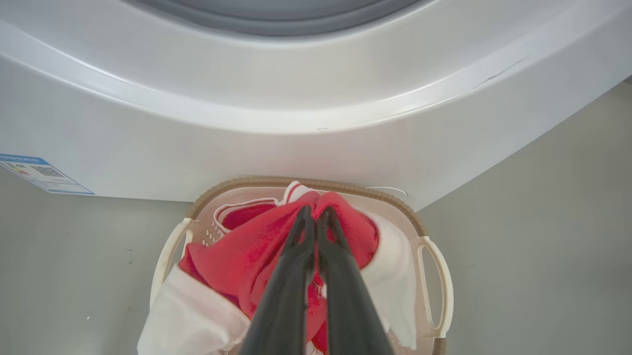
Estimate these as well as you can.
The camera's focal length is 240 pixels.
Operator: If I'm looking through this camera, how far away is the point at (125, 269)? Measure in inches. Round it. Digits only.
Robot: 14
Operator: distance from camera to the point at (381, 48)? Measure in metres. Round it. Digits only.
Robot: 0.17
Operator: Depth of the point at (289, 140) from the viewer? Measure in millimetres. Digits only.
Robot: 247
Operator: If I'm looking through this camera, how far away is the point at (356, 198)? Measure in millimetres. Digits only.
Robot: 312
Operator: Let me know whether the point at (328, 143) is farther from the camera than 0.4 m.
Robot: No
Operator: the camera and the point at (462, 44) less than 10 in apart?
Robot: Yes
